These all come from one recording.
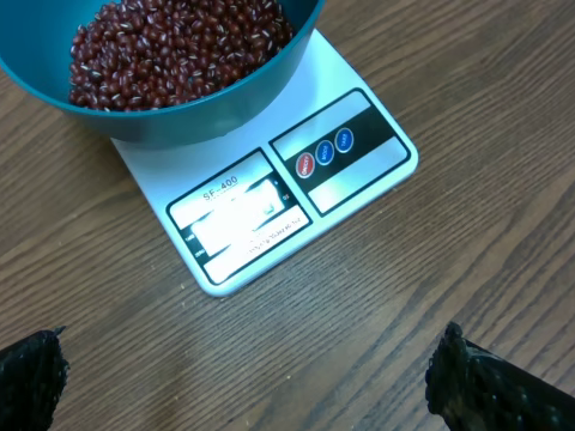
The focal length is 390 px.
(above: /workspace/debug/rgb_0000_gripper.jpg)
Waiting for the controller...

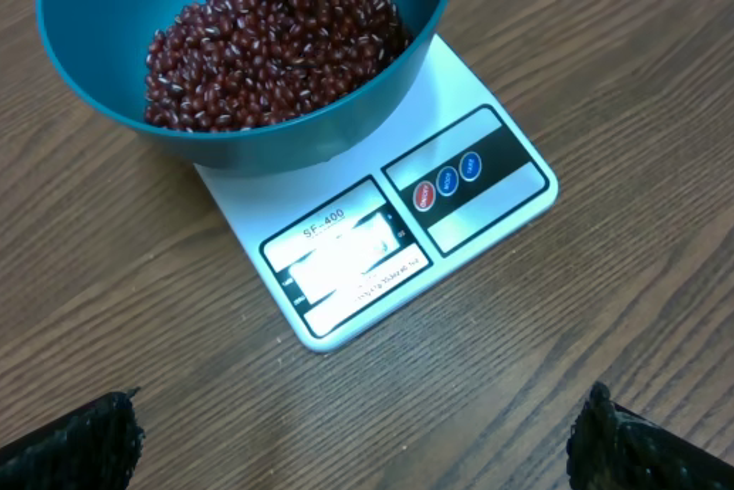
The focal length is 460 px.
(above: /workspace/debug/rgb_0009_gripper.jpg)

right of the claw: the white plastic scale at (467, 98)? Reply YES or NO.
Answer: YES
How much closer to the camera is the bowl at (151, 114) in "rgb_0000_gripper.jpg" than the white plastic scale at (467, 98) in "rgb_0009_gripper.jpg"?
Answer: 8.9 cm
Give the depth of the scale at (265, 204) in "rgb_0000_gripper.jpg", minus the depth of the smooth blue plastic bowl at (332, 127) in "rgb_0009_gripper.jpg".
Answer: 6.5 cm
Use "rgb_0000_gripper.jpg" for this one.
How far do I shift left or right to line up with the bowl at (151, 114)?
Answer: 4.0 cm left
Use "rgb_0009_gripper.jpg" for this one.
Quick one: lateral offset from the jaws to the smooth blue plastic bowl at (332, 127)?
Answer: 1.0 cm left
